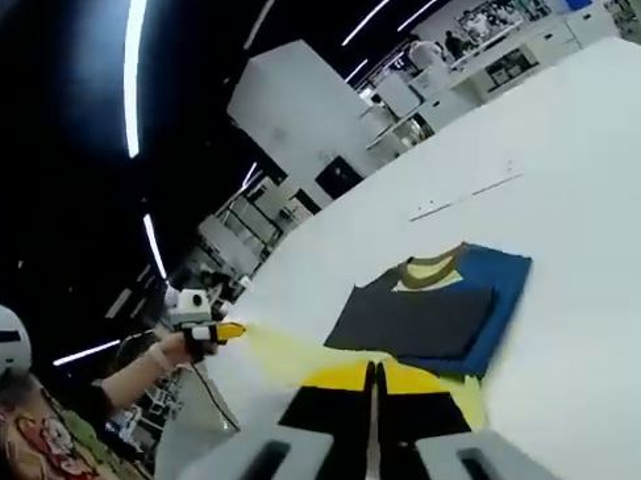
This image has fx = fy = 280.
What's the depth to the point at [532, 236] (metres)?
It's 0.279 metres away.

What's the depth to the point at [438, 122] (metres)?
It's 2.099 metres away.

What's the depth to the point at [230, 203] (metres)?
It's 6.199 metres away.

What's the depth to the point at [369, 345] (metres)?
It's 0.389 metres away.

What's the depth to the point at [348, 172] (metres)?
It's 2.912 metres away.

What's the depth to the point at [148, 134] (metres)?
It's 2.760 metres away.

